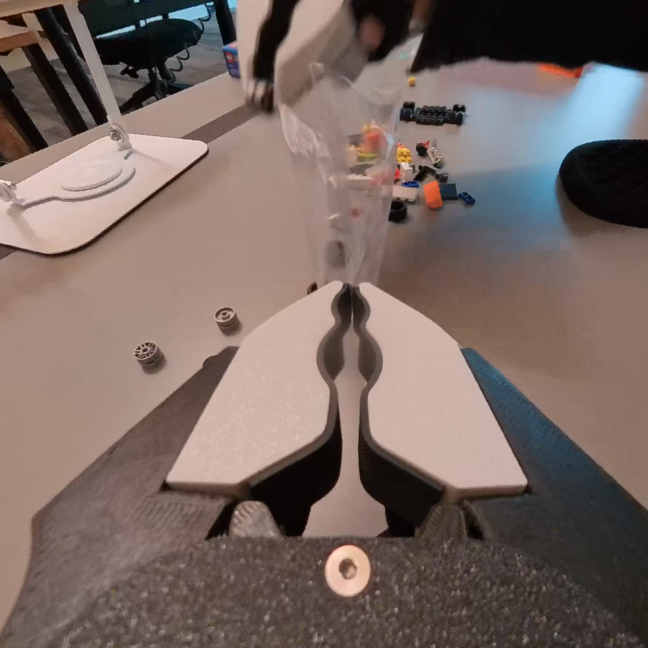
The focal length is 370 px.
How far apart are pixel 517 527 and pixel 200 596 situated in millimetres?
46

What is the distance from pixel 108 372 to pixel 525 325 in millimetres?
272

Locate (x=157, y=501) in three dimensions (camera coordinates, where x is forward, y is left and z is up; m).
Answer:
(0.064, 0.027, -0.029)

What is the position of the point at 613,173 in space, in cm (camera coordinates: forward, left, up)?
(30.2, -25.5, 13.3)

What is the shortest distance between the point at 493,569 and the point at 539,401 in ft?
0.594

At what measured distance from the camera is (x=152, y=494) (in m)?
0.065

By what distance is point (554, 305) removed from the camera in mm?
242

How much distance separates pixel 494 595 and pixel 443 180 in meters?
0.368

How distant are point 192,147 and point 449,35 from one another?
32.5 cm

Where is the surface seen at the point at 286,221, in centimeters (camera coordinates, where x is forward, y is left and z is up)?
(34.3, 3.2, 9.6)

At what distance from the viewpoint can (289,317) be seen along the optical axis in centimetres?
10.7

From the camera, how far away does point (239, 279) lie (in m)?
0.297

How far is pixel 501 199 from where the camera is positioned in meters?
0.328

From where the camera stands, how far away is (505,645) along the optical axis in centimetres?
4.2

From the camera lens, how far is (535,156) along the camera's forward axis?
0.371 m

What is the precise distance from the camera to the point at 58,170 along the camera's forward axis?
1.475ft

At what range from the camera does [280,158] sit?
428 mm

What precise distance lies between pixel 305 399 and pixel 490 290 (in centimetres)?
22.1
